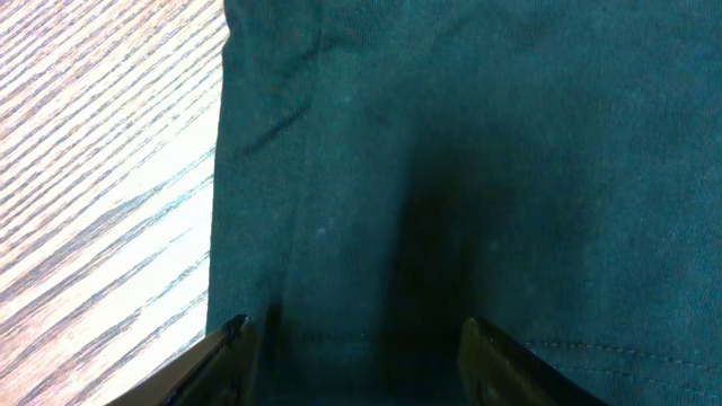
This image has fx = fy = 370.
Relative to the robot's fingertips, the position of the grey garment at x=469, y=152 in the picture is higher.
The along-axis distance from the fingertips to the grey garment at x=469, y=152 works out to 32 mm.
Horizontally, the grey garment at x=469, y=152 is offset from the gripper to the right.
